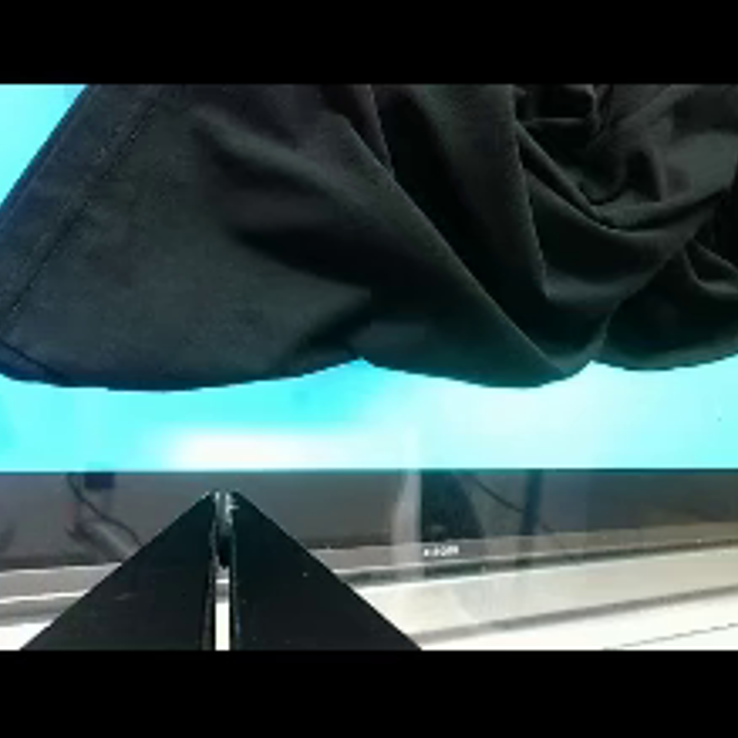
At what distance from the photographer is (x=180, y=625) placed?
0.352ft

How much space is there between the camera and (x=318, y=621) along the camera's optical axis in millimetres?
105

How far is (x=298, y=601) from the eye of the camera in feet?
0.365

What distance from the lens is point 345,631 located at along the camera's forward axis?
10.3 centimetres

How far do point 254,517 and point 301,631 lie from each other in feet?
0.147

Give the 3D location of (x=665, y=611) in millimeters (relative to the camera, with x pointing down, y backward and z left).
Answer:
(122, -408, -148)

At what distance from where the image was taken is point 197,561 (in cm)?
12.4

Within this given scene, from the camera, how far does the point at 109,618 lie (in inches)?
4.07

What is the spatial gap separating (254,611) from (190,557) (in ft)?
0.061

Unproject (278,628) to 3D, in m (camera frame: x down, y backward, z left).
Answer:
(0.033, -0.104, 0.012)

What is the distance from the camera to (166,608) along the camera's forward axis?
0.352ft

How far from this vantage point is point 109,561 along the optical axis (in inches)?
10.93

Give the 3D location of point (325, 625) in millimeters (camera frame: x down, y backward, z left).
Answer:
(33, -104, 6)

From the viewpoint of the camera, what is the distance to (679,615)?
0.412 m
